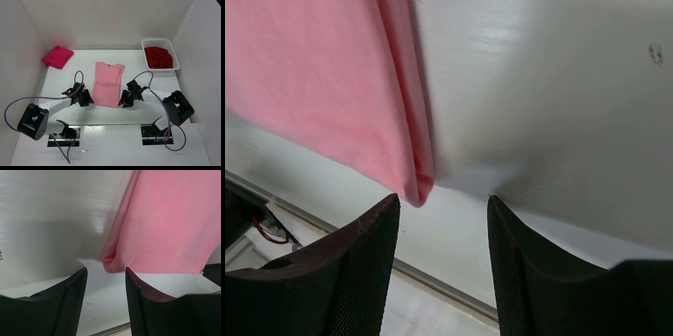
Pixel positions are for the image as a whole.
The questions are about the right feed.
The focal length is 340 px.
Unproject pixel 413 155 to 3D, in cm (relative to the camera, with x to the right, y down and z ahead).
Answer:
(-1.6, -0.5, 15.3)

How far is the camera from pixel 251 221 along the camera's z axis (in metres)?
0.461

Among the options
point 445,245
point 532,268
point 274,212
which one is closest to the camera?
point 532,268

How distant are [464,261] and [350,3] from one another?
0.159m

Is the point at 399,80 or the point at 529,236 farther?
the point at 399,80

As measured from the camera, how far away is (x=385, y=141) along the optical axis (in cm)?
15.1

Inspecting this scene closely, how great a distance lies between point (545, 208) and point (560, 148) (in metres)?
0.033

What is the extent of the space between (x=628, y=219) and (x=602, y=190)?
0.014 m

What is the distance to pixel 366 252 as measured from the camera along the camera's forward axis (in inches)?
3.84

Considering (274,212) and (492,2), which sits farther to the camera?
(274,212)

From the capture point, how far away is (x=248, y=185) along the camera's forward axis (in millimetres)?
406

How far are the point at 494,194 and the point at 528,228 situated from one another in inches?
1.80

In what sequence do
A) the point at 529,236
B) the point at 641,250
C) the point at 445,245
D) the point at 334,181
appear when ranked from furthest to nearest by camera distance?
the point at 334,181 > the point at 445,245 > the point at 641,250 > the point at 529,236

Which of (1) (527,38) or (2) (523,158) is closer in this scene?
(1) (527,38)

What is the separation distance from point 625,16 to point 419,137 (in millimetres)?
89

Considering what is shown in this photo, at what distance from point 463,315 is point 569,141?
208 millimetres

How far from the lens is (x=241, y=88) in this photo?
20.6 centimetres

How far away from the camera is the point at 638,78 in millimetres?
83

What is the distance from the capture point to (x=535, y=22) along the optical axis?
0.088 meters

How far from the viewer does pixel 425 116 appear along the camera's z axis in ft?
0.453

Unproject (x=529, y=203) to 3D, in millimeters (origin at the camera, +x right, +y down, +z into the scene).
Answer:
(33, 15, 141)

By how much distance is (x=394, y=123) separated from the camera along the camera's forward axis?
0.454 ft

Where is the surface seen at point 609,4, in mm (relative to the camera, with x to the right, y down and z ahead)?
(37, -38, 76)
